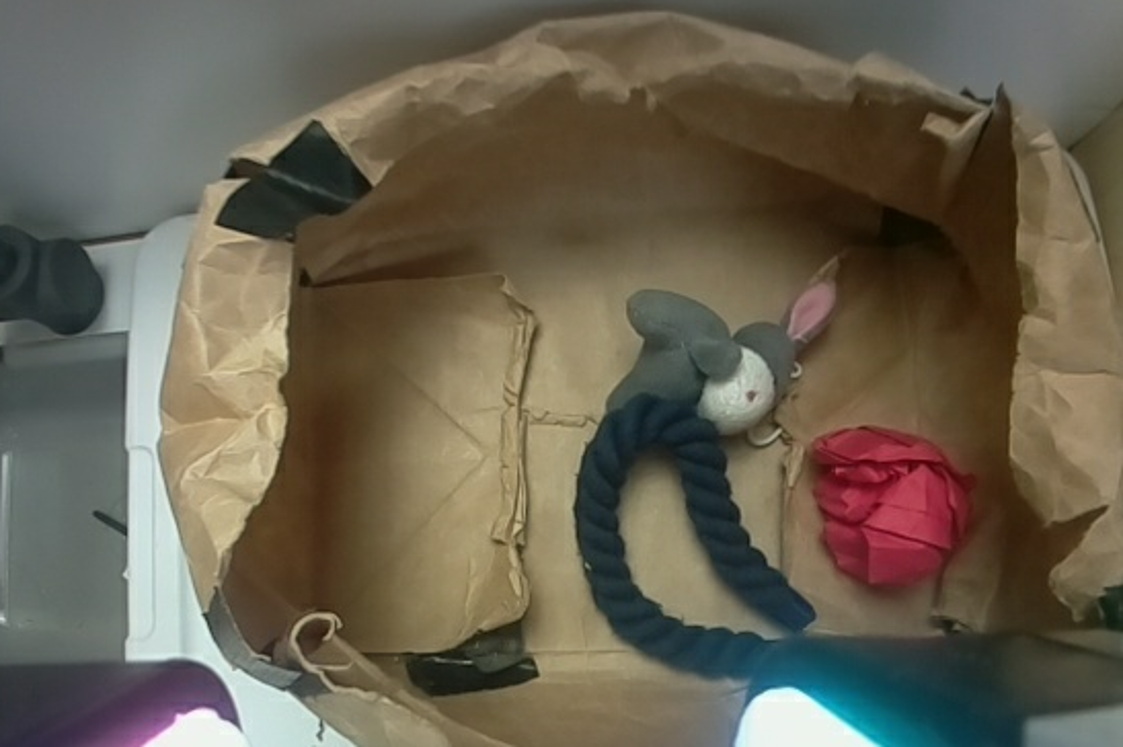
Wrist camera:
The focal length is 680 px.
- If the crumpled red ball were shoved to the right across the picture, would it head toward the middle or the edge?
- The edge.
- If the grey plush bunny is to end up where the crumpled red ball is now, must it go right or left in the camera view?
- Right.
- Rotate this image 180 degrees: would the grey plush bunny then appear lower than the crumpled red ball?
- Yes.
